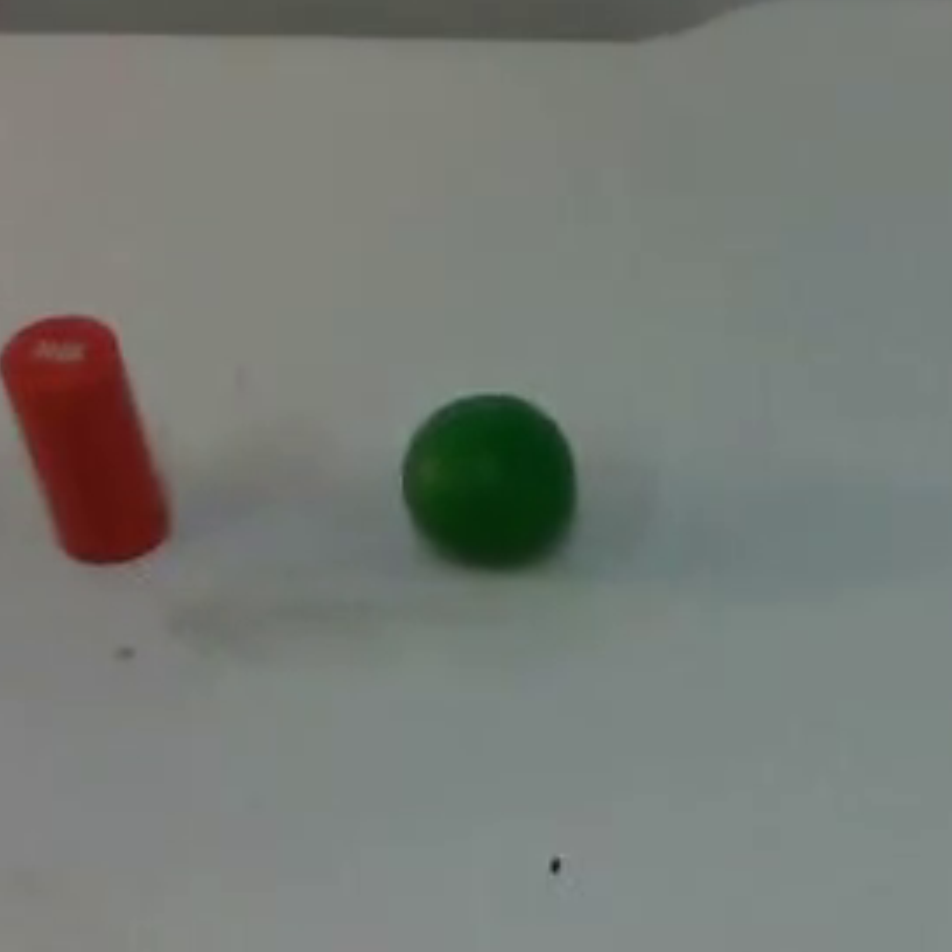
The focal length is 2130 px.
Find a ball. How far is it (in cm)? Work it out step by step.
Position in the image: (488, 474)
Edges: (404, 481), (575, 481)
Span in the image = 575 - 404 = 171 px
Real span ~ 4.3 cm
Distance = focal length * real span / span in the image = 2130 * 4.3 / 171 = 53.6 cm
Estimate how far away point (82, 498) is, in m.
0.536
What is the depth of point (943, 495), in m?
0.571
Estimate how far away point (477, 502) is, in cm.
52.9
